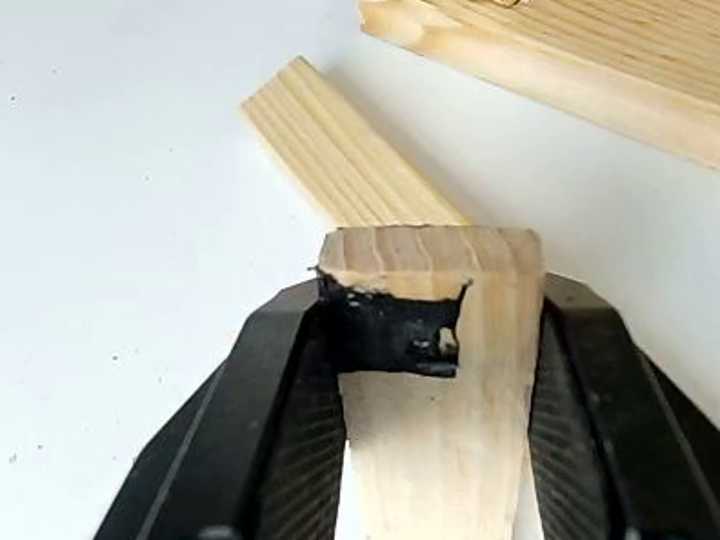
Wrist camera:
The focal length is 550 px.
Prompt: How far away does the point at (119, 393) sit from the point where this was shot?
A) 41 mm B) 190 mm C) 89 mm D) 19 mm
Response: B

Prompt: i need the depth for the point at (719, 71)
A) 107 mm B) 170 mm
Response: B

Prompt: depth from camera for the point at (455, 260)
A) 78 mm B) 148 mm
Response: A

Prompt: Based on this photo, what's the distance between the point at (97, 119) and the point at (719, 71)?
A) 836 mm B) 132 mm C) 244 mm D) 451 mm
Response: C

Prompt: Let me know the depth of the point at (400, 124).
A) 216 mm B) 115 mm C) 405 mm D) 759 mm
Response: A

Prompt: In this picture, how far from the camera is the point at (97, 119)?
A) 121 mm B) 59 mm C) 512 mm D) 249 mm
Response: D

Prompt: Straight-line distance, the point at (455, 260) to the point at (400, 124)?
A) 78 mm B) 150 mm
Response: B

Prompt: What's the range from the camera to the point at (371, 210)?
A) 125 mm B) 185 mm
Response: B

